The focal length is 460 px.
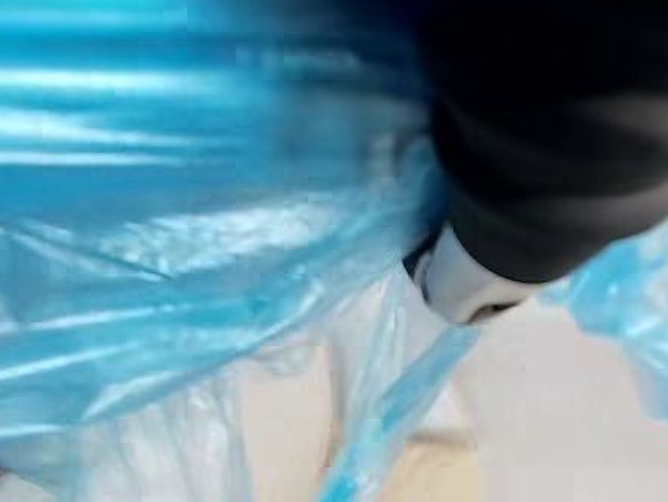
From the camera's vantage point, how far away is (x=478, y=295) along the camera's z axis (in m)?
0.112

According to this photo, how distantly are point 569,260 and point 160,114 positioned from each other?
91 millimetres

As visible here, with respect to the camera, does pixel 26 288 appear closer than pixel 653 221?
No

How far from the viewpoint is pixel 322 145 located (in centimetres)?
9.6

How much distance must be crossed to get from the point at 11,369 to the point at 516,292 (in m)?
0.129

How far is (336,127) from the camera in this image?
0.094 m

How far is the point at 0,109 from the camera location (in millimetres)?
105

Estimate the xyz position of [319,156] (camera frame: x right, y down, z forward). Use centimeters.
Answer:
(-0.3, -2.0, 9.7)

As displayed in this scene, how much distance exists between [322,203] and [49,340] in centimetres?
8.1

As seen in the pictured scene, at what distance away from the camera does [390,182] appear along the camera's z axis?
0.317 feet

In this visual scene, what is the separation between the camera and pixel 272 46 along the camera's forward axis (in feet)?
0.307

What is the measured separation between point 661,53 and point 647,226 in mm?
45

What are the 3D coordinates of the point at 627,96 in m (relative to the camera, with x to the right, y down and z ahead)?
(0.042, -0.022, 0.061)

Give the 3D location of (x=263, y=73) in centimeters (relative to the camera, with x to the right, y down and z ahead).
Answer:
(-1.4, -3.6, 9.7)

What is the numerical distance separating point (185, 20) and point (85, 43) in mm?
20

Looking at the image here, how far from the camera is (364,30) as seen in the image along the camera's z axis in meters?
0.080

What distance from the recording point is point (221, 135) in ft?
0.321

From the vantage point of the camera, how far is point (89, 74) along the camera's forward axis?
98 mm

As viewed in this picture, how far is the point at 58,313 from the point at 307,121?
0.270 ft
